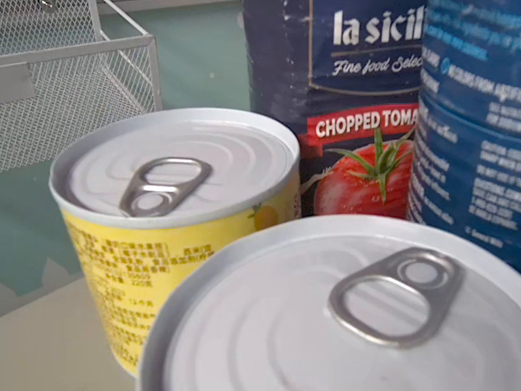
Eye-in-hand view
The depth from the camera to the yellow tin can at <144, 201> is 4.7 inches.
